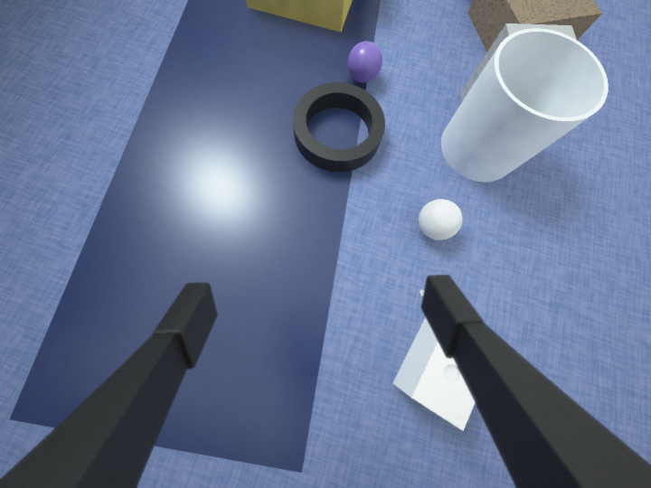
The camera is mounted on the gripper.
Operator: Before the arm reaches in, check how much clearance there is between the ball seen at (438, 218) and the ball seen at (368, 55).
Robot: Roughly 17.4 centimetres
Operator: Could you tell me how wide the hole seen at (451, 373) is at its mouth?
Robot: Roughly 1.4 centimetres
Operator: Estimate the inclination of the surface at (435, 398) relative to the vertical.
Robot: Roughly 90 degrees
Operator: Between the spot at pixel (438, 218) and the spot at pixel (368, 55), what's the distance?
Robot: Roughly 20.9 centimetres
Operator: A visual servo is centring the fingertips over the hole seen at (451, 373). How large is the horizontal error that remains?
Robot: Roughly 12.1 centimetres
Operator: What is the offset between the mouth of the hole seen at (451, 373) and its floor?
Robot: Roughly 0.4 centimetres
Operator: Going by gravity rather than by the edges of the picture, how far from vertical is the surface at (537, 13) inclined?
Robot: Roughly 90 degrees
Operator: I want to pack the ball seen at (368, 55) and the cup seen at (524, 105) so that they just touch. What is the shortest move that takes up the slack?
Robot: Roughly 10.5 centimetres
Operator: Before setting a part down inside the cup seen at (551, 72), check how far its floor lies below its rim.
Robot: Roughly 10.7 centimetres
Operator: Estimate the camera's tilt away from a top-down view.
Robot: Roughly 16 degrees
